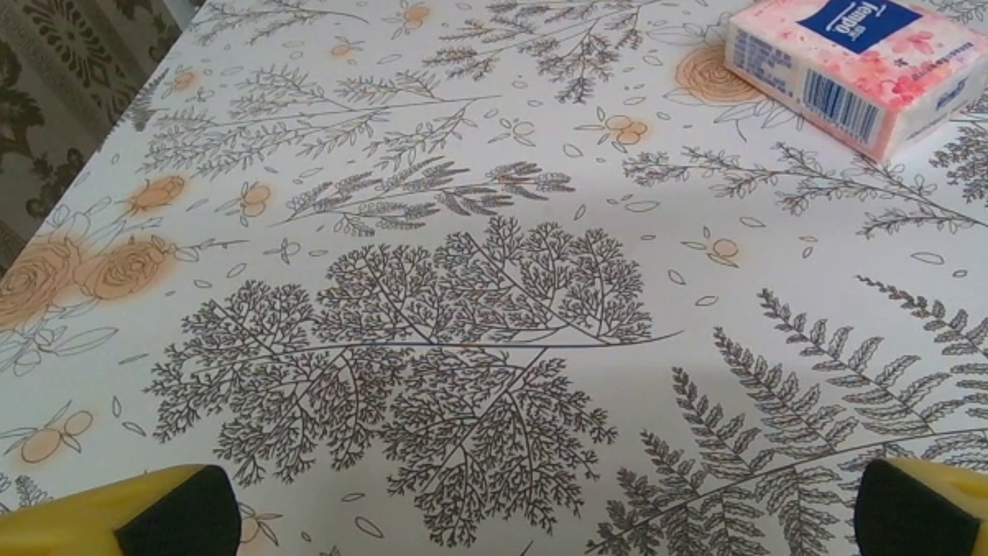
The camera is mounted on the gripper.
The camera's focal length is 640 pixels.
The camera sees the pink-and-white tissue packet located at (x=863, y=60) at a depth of 21.0 centimetres.
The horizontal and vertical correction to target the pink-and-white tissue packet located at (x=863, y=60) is 10.8 centimetres right and 3.9 centimetres up.
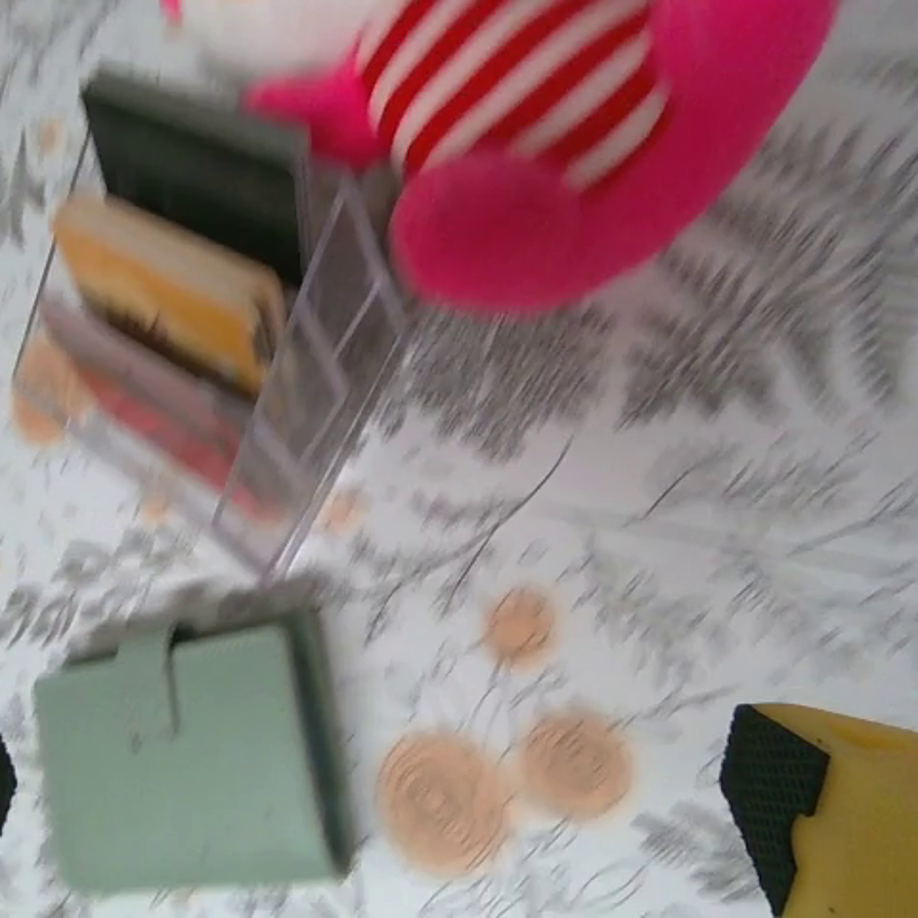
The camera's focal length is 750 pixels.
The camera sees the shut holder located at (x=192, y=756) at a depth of 22.7 centimetres.
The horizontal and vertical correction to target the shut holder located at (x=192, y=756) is 5.2 centimetres left and 10.7 centimetres down.
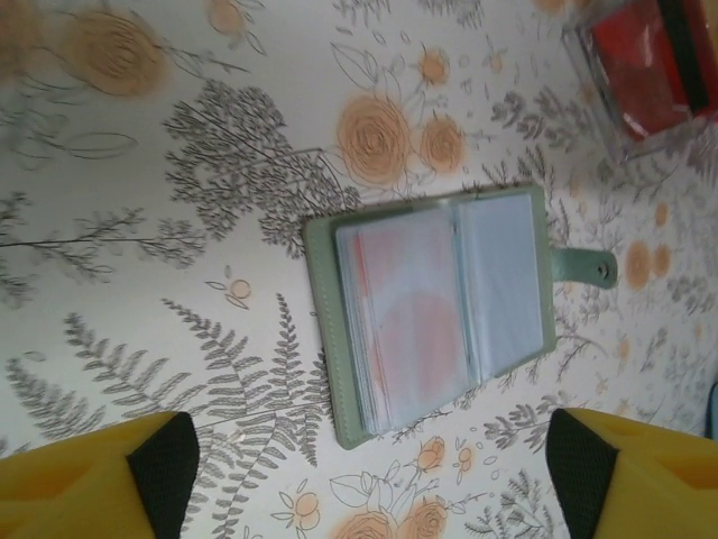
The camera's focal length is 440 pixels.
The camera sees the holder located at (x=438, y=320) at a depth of 21.5 centimetres.
